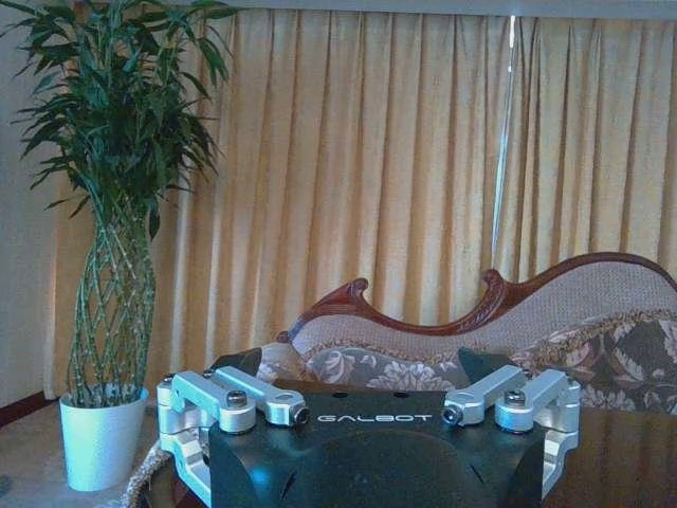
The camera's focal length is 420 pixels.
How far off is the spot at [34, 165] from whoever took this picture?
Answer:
About 2220 millimeters
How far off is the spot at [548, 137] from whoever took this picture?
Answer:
About 2270 millimeters
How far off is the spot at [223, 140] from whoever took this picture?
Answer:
About 2354 millimeters
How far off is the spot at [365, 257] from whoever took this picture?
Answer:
About 2311 millimeters
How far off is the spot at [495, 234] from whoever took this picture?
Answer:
About 2252 millimeters
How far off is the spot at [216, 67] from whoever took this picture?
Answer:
About 1929 millimeters
